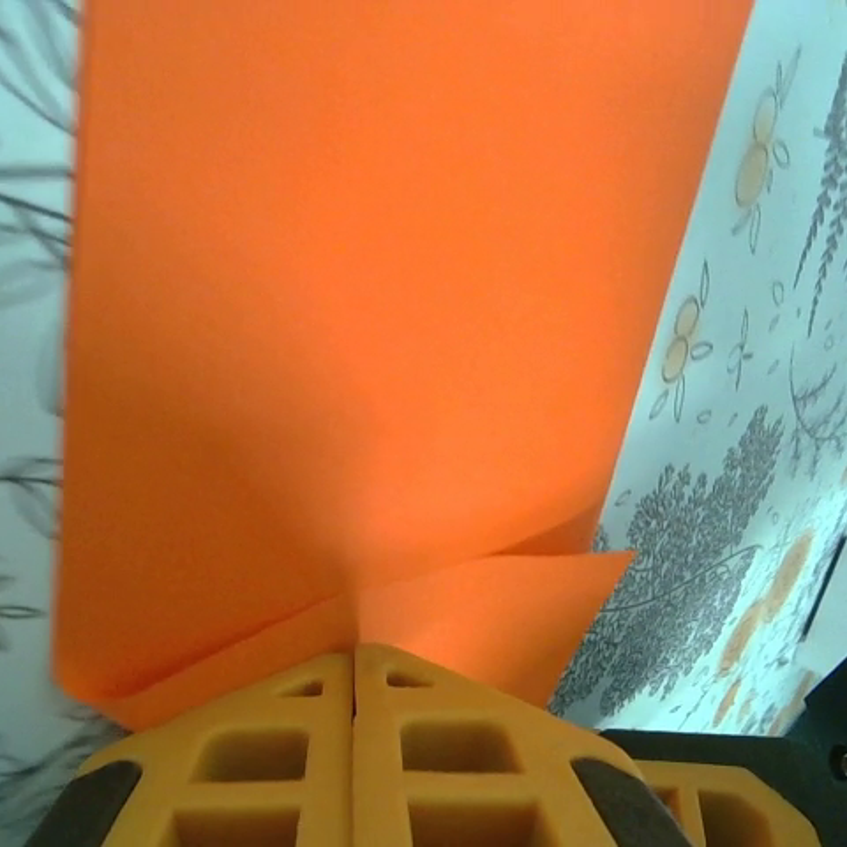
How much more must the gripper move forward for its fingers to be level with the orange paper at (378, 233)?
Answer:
0.5 cm
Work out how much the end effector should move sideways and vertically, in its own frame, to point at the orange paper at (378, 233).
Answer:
0.2 cm to the right / 5.8 cm up
